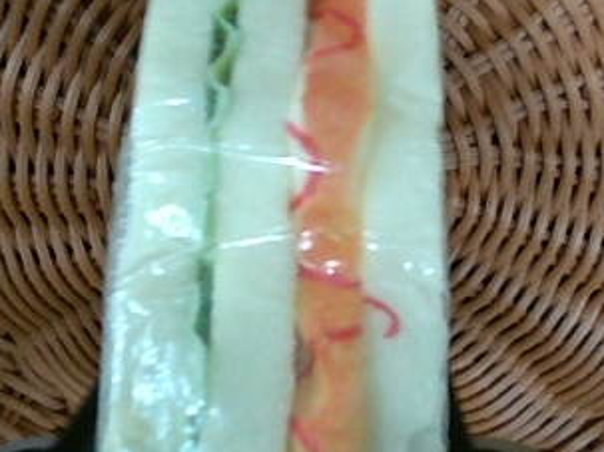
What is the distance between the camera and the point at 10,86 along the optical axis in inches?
7.11

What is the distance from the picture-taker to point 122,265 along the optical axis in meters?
0.11

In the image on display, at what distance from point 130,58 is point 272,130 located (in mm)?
81

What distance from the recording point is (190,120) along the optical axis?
117 millimetres

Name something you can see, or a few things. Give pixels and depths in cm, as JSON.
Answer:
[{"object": "sandwich", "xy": [278, 237], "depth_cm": 11.2}]

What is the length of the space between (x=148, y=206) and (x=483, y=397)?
0.446 ft

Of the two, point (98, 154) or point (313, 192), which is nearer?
point (313, 192)

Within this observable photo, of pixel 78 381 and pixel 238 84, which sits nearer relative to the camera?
pixel 238 84

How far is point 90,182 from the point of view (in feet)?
0.64

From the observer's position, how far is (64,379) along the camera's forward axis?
0.22 m

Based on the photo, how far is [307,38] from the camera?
0.12 metres

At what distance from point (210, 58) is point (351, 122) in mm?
24

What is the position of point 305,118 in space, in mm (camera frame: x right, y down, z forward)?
(1, -16, 116)

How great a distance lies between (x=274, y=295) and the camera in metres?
0.11

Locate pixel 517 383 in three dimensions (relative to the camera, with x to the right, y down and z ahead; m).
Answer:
(0.060, 0.043, 0.217)

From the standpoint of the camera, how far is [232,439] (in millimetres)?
106

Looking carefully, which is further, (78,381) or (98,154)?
(78,381)

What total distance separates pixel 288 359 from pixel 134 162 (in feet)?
0.12
